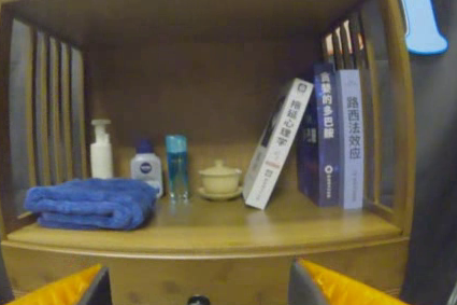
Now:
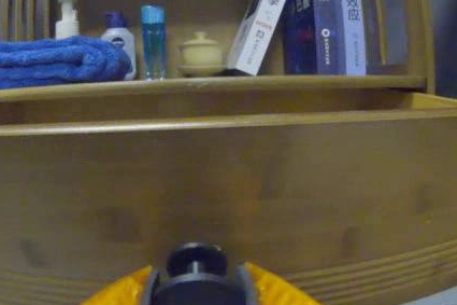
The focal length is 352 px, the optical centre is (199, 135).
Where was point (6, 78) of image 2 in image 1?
[52, 220]
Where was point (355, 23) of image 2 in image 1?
[355, 161]
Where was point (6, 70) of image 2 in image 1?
[52, 215]
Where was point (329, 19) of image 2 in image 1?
[332, 156]
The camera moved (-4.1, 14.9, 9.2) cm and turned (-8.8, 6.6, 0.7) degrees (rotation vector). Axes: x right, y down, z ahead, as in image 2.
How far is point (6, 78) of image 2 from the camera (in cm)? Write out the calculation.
In image 1: (52, 220)
Lens distortion: too large to triangulate
Depth ≈ 36.3 cm
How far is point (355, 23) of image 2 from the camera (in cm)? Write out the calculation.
In image 1: (355, 161)
Lens distortion: too large to triangulate
Depth ≈ 45.8 cm
